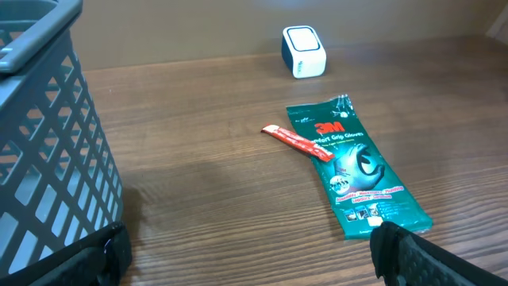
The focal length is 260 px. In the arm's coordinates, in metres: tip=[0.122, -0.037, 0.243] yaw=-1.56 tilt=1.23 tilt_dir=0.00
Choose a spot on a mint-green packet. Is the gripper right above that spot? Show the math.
Mint-green packet: at (371, 199)
Where the gripper would land: below the picture
Offset right in the picture ≈ 0.181 m
Offset up in the picture ≈ 0.171 m
Picture right, in the arm's axes = (cos(yaw), sin(yaw)) = (cos(-1.56), sin(-1.56)) = (0.011, -1.000)
Picture up, in the arm's axes = (-sin(yaw), cos(yaw)) = (1.000, 0.011)
Move = offset right × picture right + offset up × picture up = 0.181 × (0.011, -1.000) + 0.171 × (1.000, 0.011) = (0.173, -0.179) m
Target = tip + move = (0.122, -0.037) + (0.173, -0.179) = (0.295, -0.216) m
Length of the move = √(0.173² + (-0.179)²) = 0.249 m
Lined up (within 0.02 m)? 0.249 ≥ 0.02, so no
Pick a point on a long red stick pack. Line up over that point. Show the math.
Long red stick pack: at (281, 133)
Where the gripper would land: below the picture
Offset right in the picture ≈ 0.054 m
Offset up in the picture ≈ 0.315 m
Picture right, in the arm's axes = (cos(yaw), sin(yaw)) = (cos(-1.56), sin(-1.56)) = (0.011, -1.000)
Picture up, in the arm's axes = (-sin(yaw), cos(yaw)) = (1.000, 0.011)
Move = offset right × picture right + offset up × picture up = 0.054 × (0.011, -1.000) + 0.315 × (1.000, 0.011) = (0.316, -0.051) m
Target = tip + move = (0.122, -0.037) + (0.316, -0.051) = (0.438, -0.088) m
Length of the move = √(0.316² + (-0.051)²) = 0.320 m
Lined up already (within 0.02 m)? 0.320 ≥ 0.02, so no
